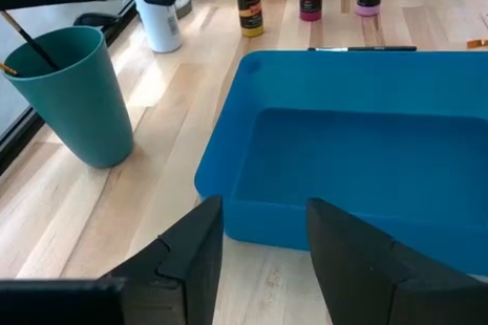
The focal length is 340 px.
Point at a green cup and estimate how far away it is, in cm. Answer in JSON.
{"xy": [73, 94], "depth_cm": 28.5}
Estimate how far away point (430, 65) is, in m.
0.308
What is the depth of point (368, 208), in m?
0.279
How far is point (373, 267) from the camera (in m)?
0.065
